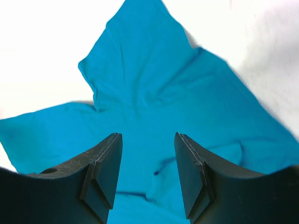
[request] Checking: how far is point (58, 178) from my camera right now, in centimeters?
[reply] 4.9cm
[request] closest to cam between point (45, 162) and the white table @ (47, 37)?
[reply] The white table @ (47, 37)
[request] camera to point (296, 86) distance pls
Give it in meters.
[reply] 0.203m
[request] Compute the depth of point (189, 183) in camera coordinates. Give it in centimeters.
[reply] 10.1cm
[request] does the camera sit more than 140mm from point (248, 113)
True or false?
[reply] True
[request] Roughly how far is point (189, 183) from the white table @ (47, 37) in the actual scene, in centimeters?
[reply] 33.4cm
